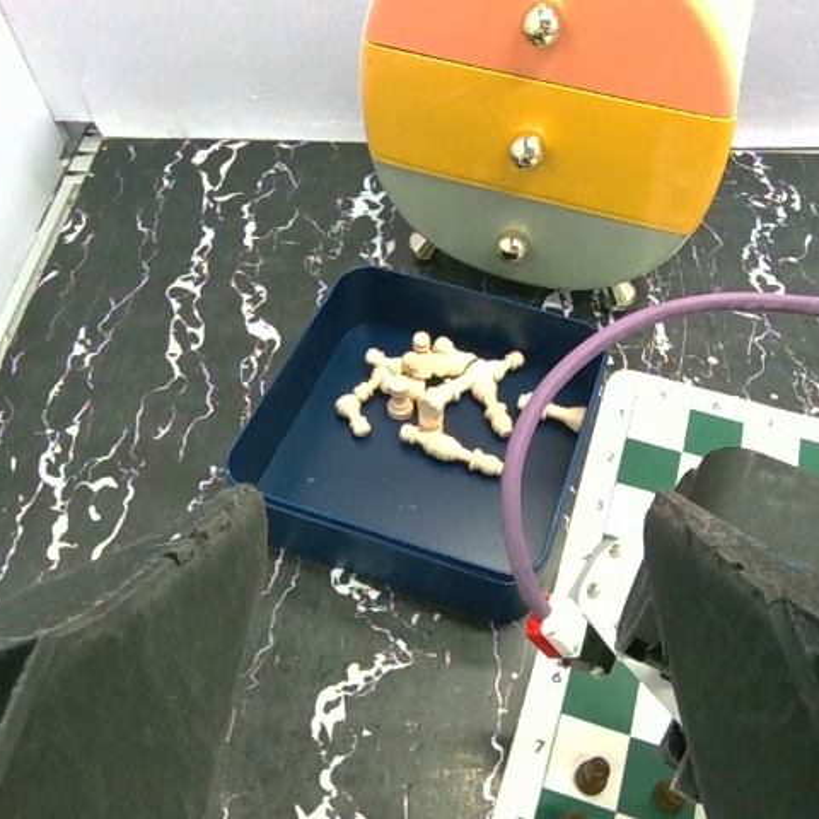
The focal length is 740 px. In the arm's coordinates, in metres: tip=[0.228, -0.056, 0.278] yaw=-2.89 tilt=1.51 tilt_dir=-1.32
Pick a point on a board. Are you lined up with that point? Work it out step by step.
Board: pixel (666, 422)
Going straight down, the gripper lands at: (437, 773)
Error right in the image: about 0.148 m
Error up in the image: about 0.216 m
Image right, in the arm's axes = (cos(yaw), sin(yaw)) = (cos(-2.89), sin(-2.89)) = (-0.969, -0.249)
Image up, in the arm's axes = (-sin(yaw), cos(yaw)) = (0.249, -0.969)
Move = error right * image right + error up * image up = 0.148 * (-0.969, -0.249) + 0.216 * (0.249, -0.969) = (-0.090, -0.246) m
Target = tip + move = (0.228, -0.056) + (-0.090, -0.246) = (0.138, -0.302) m
Length of the move = sqrt((-0.090)^2 + (-0.246)^2) = 0.262 m
Lined up (within 0.02 m)? 0.262 >= 0.02, so no
